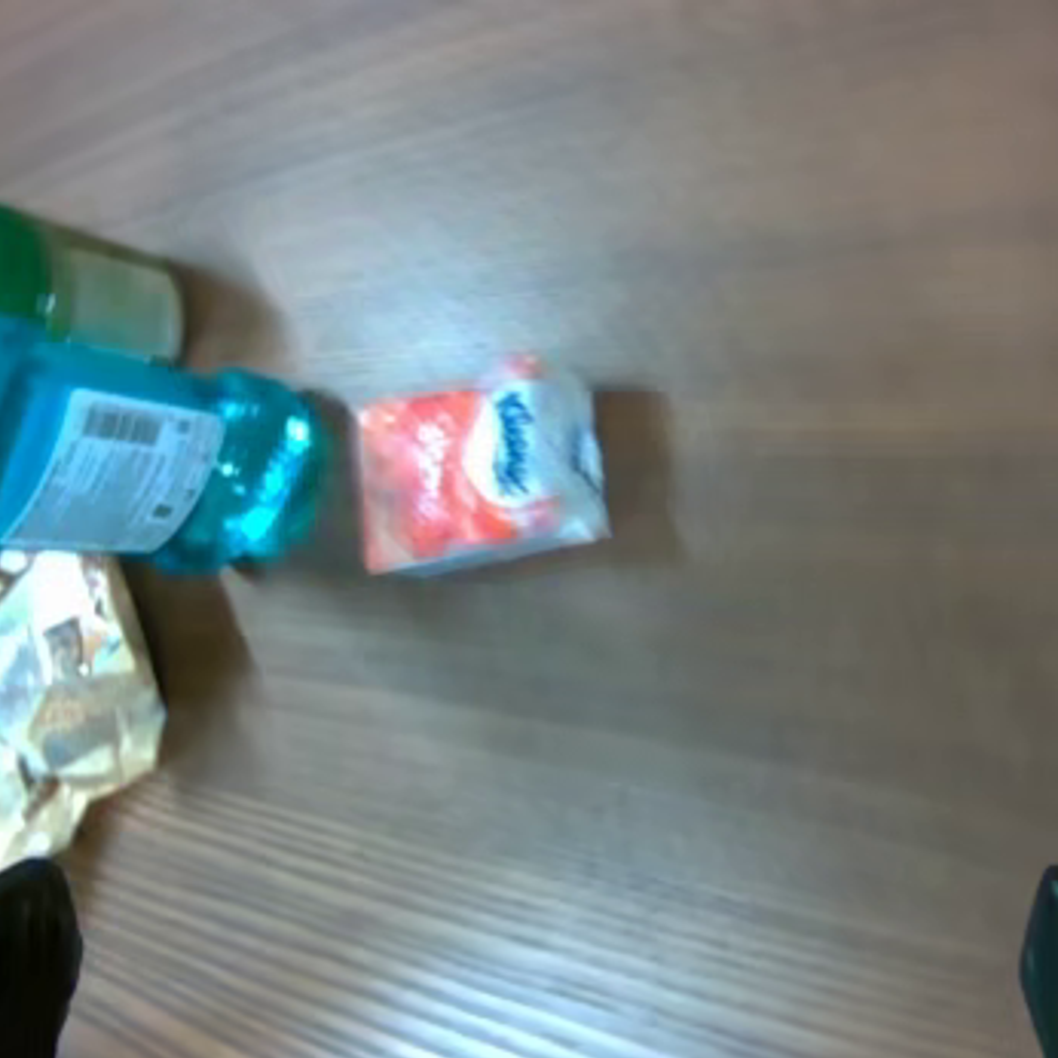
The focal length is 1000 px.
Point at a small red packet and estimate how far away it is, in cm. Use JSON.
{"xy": [481, 454], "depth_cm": 27.3}
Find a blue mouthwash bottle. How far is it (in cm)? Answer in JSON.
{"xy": [13, 441], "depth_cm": 27.6}
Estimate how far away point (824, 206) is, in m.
0.264
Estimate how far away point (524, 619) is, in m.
0.308
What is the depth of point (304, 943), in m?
0.351
